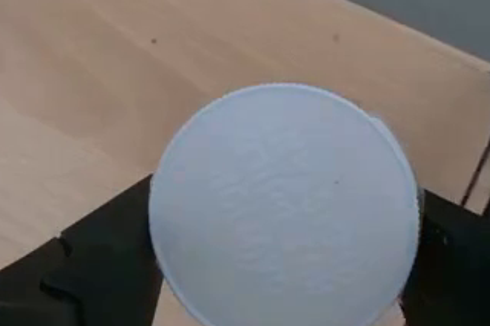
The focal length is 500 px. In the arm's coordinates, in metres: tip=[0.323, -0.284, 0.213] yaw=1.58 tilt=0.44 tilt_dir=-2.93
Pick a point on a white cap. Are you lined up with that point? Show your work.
White cap: pixel (284, 198)
Where the gripper would land: (279, 193)
Error right in the picture ≈ 0.000 m
Error up in the picture ≈ 0.001 m
Picture right, in the arm's axes = (cos(yaw), sin(yaw)) = (cos(1.58), sin(1.58)) = (-0.009, 1.000)
Picture up, in the arm's axes = (-sin(yaw), cos(yaw)) = (-1.000, -0.009)
Move = error right × picture right + error up × picture up = 0.000 × (-0.009, 1.000) + 0.001 × (-1.000, -0.009) = (-0.001, 0.000) m
Target = tip + move = (0.323, -0.284) + (-0.001, 0.000) = (0.322, -0.284) m
Length of the move = √((-0.001)² + 0.000²) = 0.001 m
Lined up (within 0.02 m)? 0.001 < 0.02, so yes
